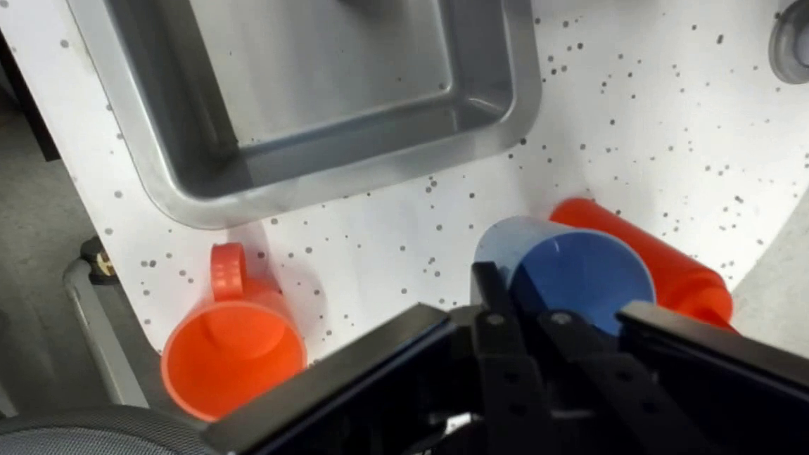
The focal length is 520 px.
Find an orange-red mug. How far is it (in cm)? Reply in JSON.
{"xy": [235, 353], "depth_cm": 24.8}
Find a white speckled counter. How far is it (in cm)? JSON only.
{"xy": [643, 135], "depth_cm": 26.2}
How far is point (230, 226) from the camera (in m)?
0.228
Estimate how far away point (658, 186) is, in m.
0.274
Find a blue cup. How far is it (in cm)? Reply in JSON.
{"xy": [587, 275], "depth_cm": 19.1}
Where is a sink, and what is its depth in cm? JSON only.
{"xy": [340, 65], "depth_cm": 28.7}
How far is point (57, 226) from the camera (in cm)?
73.2
